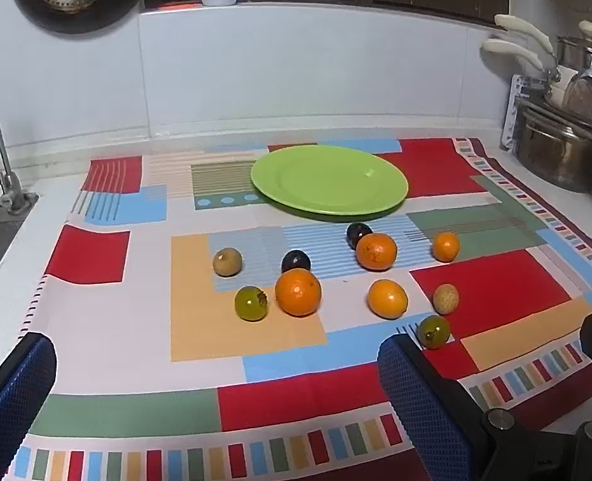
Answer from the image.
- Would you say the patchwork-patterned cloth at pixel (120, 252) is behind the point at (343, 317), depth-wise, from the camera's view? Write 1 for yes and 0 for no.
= 1
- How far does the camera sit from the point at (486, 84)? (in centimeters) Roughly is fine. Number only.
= 68
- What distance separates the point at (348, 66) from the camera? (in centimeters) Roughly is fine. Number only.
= 60
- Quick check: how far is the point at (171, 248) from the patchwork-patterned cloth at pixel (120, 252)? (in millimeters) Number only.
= 56
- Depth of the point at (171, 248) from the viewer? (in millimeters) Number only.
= 400
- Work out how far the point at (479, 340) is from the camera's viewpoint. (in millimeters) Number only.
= 314
